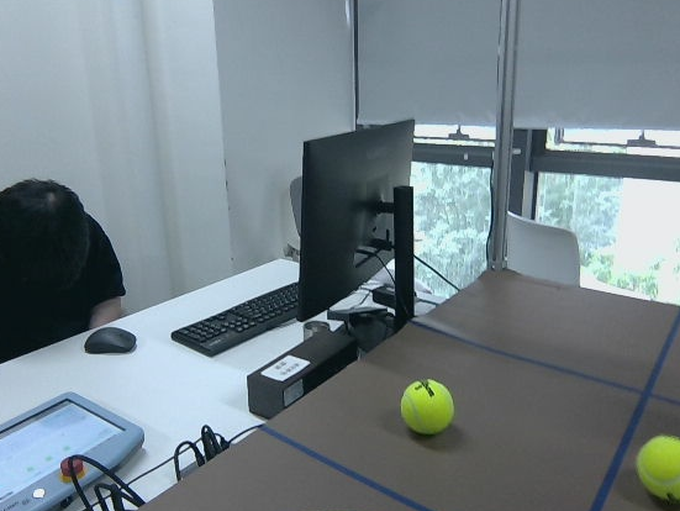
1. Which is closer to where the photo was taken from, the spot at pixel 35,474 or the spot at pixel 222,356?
The spot at pixel 35,474.
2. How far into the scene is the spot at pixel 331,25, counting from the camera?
Approximately 2.74 m.
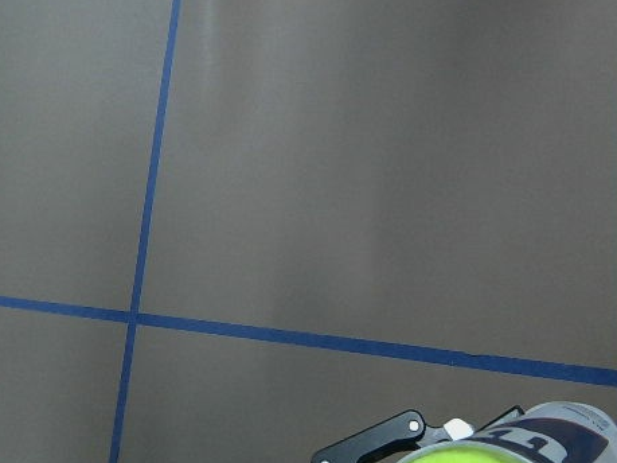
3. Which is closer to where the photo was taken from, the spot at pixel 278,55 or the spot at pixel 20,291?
The spot at pixel 278,55.
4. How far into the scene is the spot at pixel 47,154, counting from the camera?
Approximately 0.66 m.
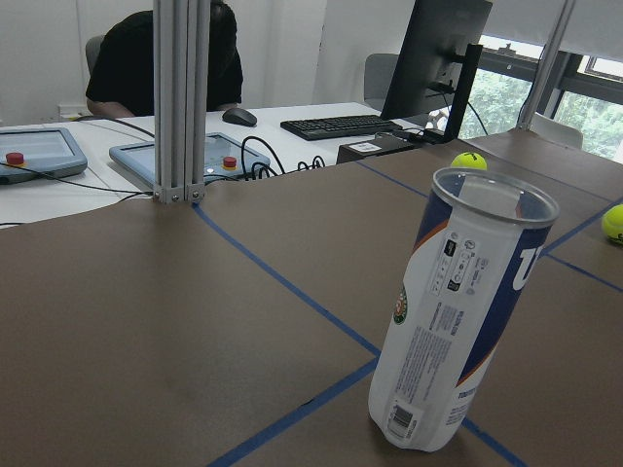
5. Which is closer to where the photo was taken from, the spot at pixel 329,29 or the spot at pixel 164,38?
The spot at pixel 164,38.
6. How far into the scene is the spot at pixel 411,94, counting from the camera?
Approximately 1.18 m.
